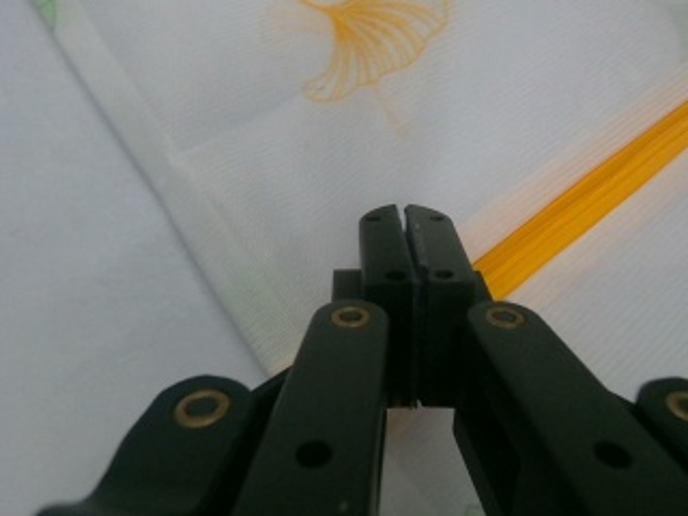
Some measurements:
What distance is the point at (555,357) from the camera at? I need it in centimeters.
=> 6.1 cm.
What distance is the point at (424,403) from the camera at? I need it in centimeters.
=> 8.1 cm.
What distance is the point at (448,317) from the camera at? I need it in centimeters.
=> 7.6 cm.
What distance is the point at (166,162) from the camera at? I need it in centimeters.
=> 12.4 cm.
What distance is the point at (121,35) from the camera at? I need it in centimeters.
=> 13.4 cm.
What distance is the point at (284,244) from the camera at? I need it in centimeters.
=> 11.8 cm.
